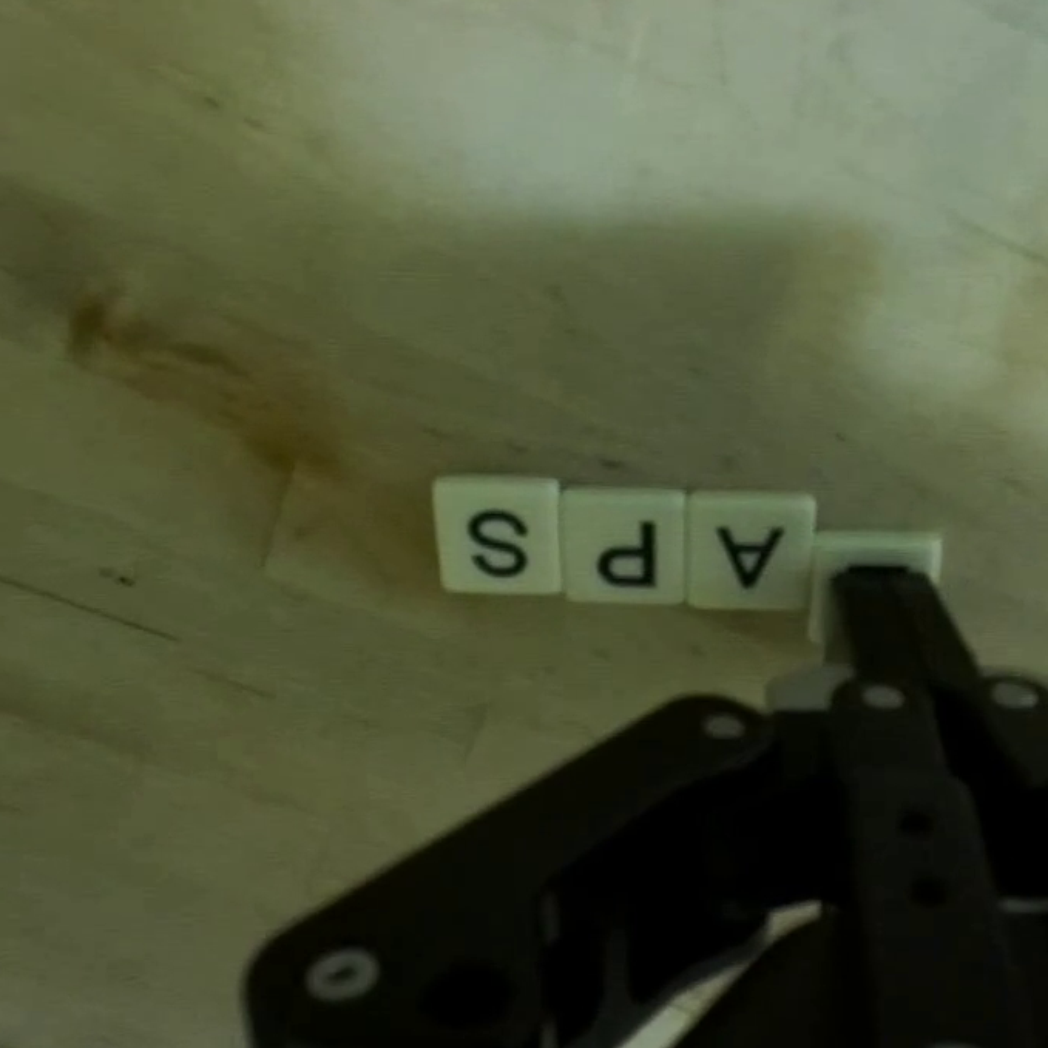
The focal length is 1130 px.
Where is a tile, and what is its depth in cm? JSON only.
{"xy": [747, 524], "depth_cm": 16.9}
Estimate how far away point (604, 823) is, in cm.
10.3
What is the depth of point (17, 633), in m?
0.188
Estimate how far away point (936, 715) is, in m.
0.124
